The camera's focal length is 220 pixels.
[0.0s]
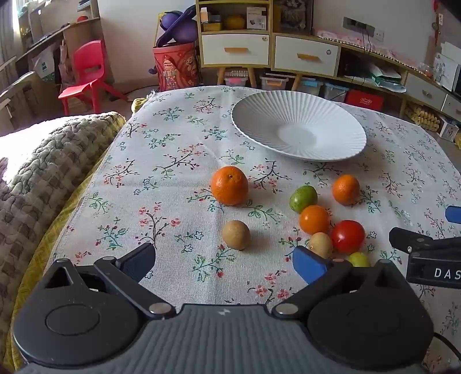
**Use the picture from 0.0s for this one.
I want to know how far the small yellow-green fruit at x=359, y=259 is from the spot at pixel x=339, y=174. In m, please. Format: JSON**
{"result_m": 0.138}

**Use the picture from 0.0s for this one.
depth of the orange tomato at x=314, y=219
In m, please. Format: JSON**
{"result_m": 0.193}

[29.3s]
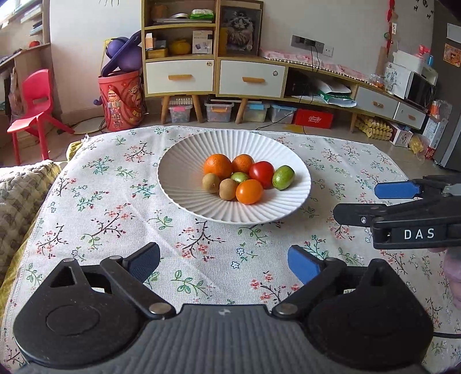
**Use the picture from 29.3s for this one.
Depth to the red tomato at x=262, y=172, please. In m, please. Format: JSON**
{"result_m": 0.282}

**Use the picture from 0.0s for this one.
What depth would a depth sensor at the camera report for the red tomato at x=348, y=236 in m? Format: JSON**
{"result_m": 0.175}

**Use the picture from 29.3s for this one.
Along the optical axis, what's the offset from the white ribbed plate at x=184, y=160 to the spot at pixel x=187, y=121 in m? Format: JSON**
{"result_m": 0.891}

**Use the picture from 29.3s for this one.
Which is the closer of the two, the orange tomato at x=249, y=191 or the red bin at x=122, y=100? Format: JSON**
{"result": "orange tomato"}

